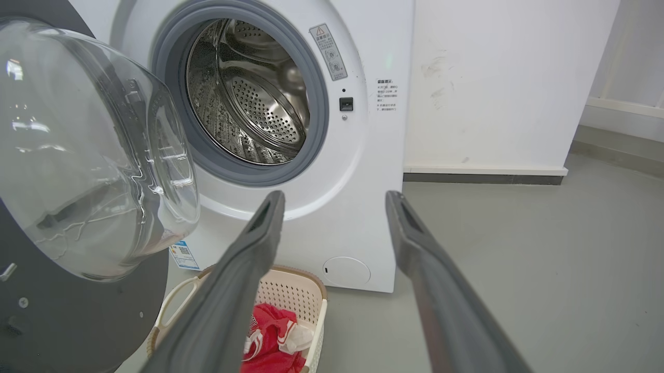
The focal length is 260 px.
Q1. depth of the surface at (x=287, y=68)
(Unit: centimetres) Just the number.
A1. 78.9

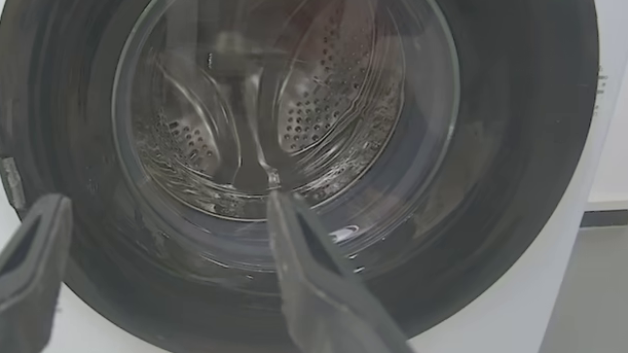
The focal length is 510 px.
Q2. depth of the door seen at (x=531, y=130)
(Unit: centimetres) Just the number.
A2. 48.2

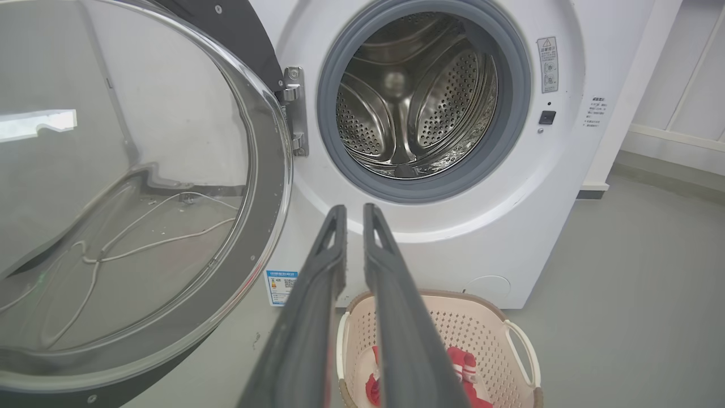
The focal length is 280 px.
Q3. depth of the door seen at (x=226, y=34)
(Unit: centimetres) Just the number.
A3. 28.7

